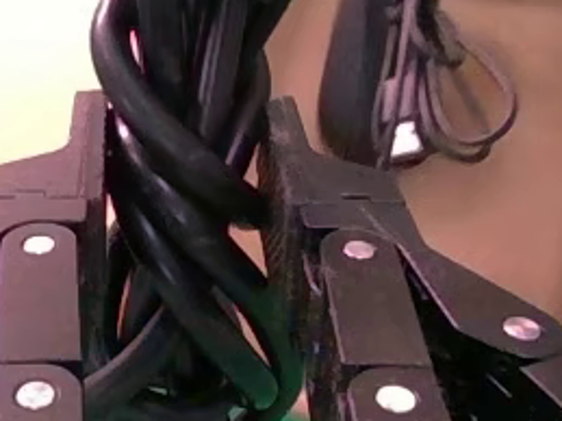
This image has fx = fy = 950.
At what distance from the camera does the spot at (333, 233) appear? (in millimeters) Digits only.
124
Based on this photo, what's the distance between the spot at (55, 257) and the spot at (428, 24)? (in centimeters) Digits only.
31.9
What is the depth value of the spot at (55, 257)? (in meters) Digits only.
0.112
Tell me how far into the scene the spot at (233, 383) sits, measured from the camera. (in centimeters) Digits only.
15.1
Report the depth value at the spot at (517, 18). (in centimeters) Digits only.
45.3
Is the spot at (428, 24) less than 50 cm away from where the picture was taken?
Yes
